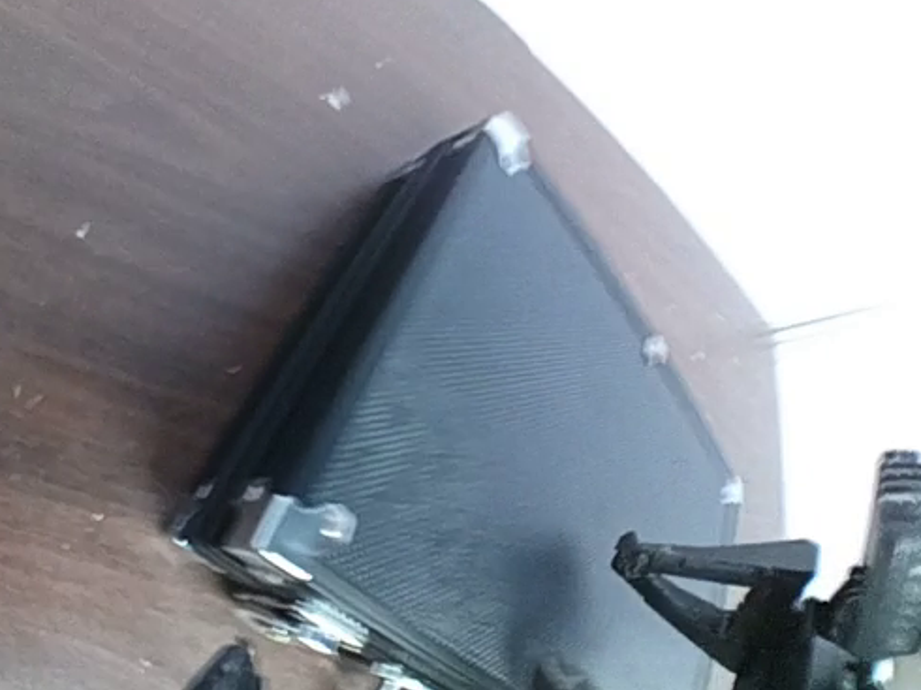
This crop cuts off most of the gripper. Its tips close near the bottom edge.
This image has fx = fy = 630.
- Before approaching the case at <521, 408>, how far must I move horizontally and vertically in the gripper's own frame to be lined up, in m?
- 0.046 m right, 0.025 m down
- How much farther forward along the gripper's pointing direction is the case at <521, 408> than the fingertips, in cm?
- 13.4 cm
